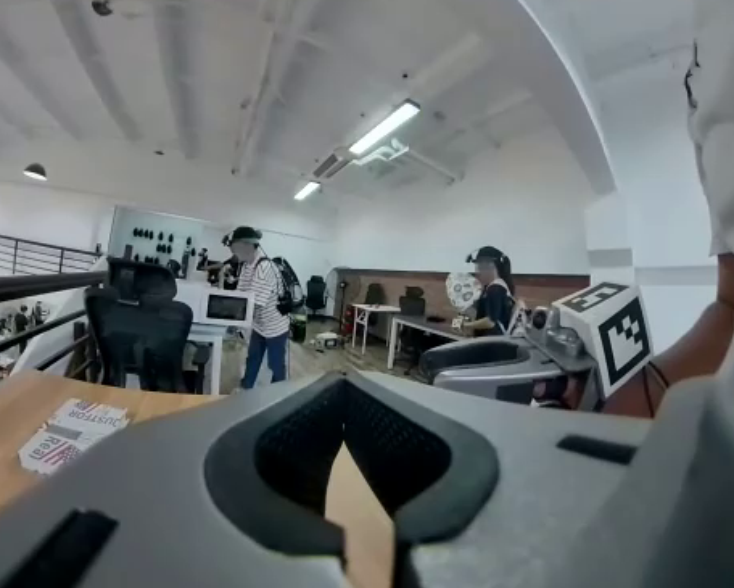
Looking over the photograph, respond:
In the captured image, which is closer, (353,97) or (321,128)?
(353,97)

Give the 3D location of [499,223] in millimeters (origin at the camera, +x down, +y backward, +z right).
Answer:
(-848, -2847, 1700)

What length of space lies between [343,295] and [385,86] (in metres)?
4.384

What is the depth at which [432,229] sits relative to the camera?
3768 mm

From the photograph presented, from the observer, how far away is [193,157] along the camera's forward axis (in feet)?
13.860

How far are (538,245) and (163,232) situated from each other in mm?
7540

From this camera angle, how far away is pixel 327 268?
6.215 meters

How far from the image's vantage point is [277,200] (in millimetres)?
5389

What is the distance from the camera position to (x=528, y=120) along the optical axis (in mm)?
2144

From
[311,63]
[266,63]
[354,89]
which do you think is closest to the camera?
[266,63]

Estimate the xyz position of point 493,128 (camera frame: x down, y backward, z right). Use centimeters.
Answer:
(-195.7, -243.2, 161.7)

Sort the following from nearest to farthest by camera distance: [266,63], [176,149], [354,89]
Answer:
[266,63], [354,89], [176,149]

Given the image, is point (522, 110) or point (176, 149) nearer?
point (522, 110)

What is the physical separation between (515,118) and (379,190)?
3.061 m

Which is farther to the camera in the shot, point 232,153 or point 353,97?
point 232,153

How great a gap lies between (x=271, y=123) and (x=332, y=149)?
115.2 centimetres

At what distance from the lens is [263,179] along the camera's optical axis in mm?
5147

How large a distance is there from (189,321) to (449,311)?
129.50 inches

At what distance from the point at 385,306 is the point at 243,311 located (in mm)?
3041

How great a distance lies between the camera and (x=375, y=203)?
4.961 m

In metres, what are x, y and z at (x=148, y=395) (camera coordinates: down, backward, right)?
(0.343, -0.563, -0.652)

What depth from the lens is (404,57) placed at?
1.767m

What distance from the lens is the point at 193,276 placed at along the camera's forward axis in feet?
13.007
